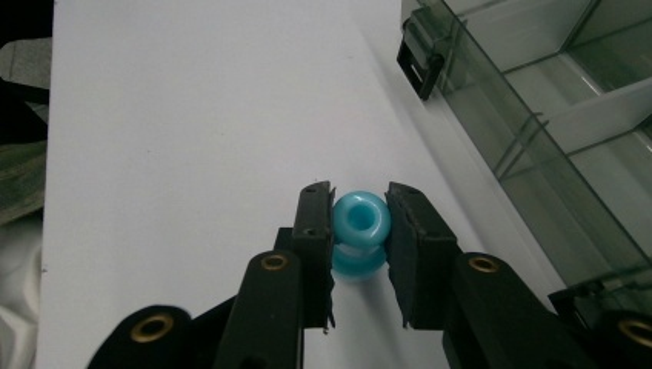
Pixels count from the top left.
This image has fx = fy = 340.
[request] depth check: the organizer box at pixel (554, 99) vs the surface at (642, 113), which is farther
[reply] I'd go with the organizer box at pixel (554, 99).
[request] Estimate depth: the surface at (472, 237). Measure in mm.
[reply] Approximately 129 millimeters.
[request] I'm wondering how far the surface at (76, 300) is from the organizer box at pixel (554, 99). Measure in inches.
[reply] 8.9 inches
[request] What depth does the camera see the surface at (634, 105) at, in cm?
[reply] 11.2 centimeters or so.
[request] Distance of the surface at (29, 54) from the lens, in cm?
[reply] 126.8 centimeters.
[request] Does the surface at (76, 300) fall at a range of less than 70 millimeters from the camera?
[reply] no
